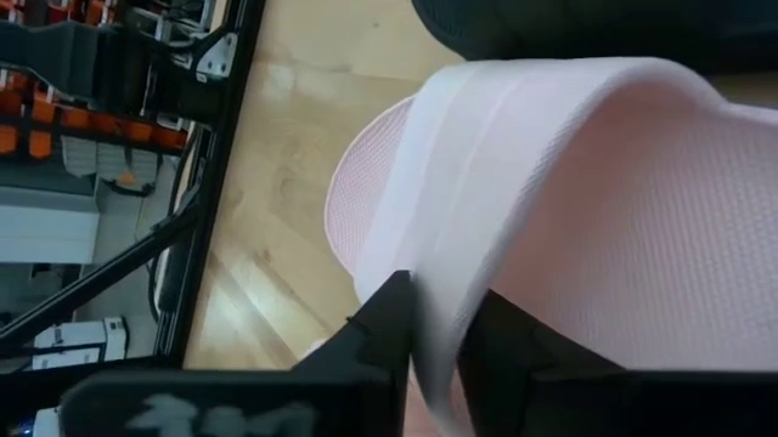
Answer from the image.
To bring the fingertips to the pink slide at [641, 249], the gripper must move 6.3 cm right, 0.8 cm up and 0.8 cm forward.
